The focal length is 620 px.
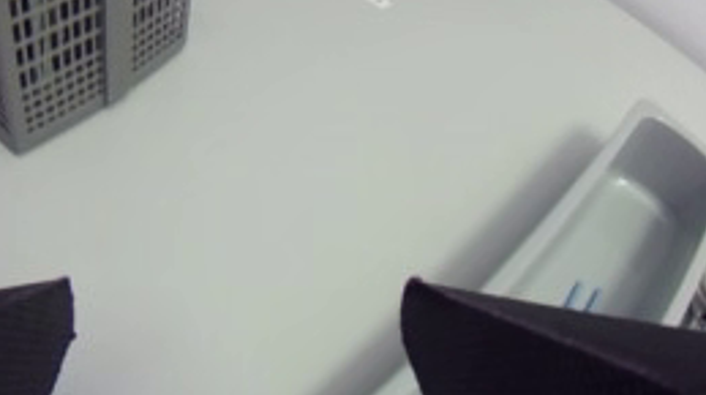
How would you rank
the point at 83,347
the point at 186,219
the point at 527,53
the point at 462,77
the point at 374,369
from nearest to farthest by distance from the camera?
the point at 83,347 → the point at 374,369 → the point at 186,219 → the point at 462,77 → the point at 527,53

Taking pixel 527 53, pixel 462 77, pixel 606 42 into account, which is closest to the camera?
pixel 462 77

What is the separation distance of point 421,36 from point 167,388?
0.33 metres

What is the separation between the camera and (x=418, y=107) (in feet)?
1.36

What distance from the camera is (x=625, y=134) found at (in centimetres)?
36.0

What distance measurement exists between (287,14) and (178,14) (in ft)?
0.36

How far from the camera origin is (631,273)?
0.36 metres

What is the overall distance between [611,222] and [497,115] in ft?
0.36

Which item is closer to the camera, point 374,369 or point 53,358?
point 53,358

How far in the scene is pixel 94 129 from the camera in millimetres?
334

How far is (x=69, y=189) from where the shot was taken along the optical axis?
0.998 ft

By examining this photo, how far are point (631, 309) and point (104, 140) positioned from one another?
0.32m

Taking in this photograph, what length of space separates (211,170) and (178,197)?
0.03 m

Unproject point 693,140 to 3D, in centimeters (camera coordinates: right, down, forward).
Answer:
(23.4, -3.2, 37.6)

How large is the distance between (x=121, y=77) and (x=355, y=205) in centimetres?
15.3

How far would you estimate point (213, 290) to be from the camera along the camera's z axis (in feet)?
0.96

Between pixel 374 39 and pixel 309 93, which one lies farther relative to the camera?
pixel 374 39

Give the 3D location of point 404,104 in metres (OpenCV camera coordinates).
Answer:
(0.035, -0.062, 0.413)

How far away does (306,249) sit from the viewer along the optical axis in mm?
322

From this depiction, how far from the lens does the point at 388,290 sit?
31.9cm

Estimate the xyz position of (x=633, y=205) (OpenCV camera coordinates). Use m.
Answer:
(0.198, 0.010, 0.405)

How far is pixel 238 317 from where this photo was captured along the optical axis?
28.7 cm

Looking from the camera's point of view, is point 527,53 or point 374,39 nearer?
point 374,39
